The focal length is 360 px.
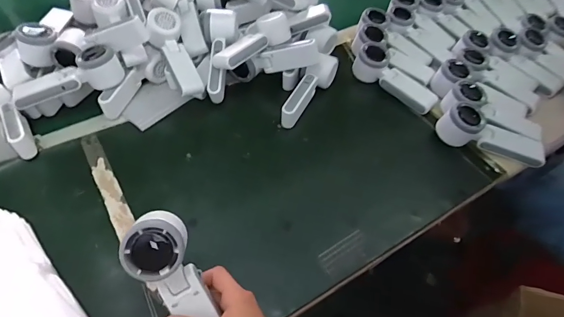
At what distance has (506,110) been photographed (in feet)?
2.078

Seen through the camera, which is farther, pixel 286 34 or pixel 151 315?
pixel 286 34

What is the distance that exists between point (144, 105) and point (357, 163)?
14.90 inches

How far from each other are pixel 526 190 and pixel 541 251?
0.486 ft

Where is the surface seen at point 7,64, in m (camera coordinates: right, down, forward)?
(-0.465, -0.160, 0.616)

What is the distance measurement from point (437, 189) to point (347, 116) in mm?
192

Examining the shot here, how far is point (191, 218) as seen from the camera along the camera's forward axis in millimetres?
504

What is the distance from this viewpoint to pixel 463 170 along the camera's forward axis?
575 millimetres

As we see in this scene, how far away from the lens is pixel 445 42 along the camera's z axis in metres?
0.751

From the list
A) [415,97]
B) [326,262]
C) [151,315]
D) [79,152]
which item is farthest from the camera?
[415,97]

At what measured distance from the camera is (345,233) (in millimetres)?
518

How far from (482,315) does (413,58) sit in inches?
20.17

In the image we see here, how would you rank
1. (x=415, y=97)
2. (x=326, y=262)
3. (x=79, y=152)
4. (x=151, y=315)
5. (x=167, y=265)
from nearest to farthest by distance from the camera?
(x=167, y=265)
(x=151, y=315)
(x=326, y=262)
(x=79, y=152)
(x=415, y=97)

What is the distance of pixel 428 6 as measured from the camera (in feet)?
2.565

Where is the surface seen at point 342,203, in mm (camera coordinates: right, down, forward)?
(92, 68, 552)

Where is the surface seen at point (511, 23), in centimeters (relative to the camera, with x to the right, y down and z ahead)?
(49.1, -28.9, 78.6)

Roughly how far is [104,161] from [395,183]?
0.446m

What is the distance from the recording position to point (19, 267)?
16.25 inches

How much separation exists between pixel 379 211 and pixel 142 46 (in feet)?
1.557

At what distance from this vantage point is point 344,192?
56.0 centimetres

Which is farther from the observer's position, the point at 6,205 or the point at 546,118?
the point at 546,118

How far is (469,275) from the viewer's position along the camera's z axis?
1.009 metres

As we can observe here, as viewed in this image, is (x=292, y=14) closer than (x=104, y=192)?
No
